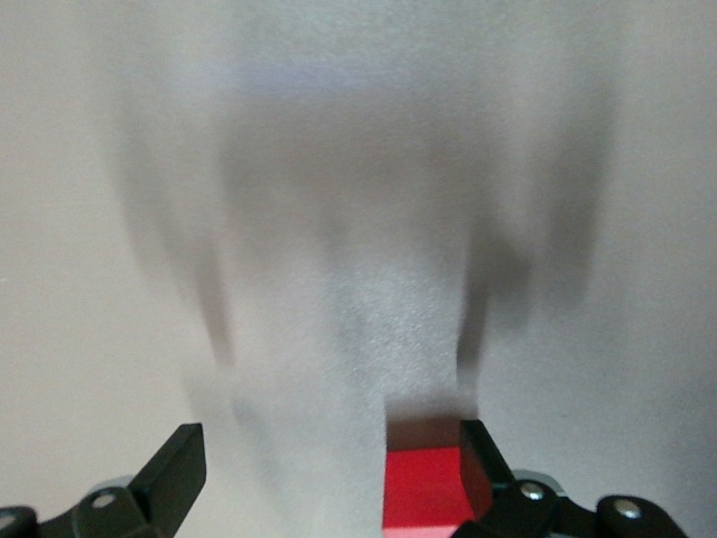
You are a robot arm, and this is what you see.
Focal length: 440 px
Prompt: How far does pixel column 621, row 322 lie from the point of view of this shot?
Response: Maybe 149 millimetres.

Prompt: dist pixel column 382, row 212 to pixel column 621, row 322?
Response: Roughly 91 millimetres in a straight line.

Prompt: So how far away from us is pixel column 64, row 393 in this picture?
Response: About 182 millimetres from the camera.

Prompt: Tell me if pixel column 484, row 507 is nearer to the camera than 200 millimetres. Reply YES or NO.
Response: YES

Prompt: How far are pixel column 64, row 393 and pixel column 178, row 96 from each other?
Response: Close to 136 millimetres.

